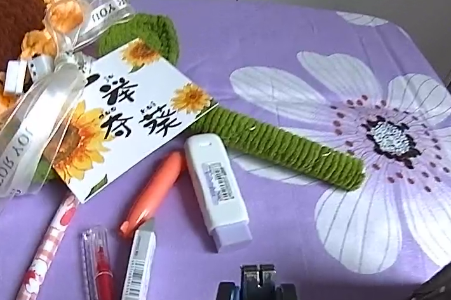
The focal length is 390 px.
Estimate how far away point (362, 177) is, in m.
0.250
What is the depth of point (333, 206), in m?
0.252
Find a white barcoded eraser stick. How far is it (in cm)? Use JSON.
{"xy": [138, 281], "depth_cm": 18.4}
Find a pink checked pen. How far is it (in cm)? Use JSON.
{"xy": [45, 264], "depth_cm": 18.6}
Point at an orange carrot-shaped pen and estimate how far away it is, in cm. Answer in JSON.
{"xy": [152, 192], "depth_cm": 22.1}
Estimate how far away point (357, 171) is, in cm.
24.9
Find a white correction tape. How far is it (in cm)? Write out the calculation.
Position in the image: (217, 192)
Endpoints: (197, 197), (237, 184)
Apparent size = √((237 - 197)² + (197 - 184)²) = 42 px
Physical size ≈ 2.5 cm
Depth = focal length · physical size / apparent size = 390 · 2.5 / 42 = 23.2 cm
